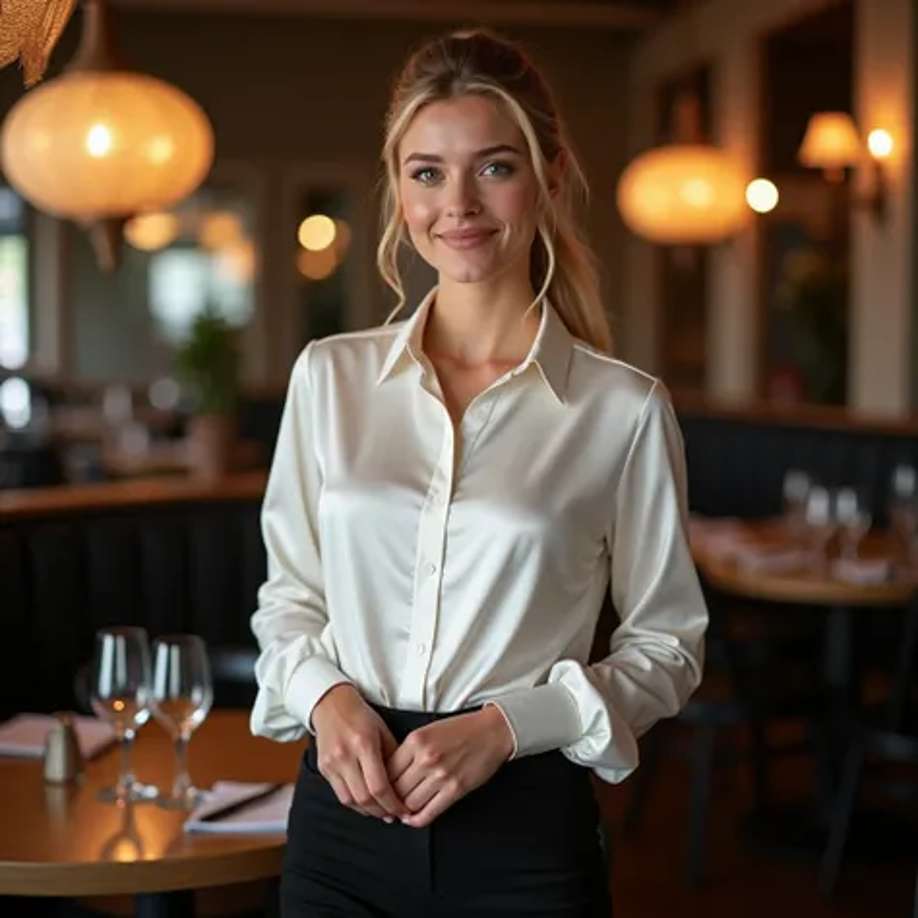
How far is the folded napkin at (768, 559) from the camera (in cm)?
535.9
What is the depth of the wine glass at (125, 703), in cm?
267.0
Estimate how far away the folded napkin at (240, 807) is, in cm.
257.6
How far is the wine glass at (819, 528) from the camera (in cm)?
546.9
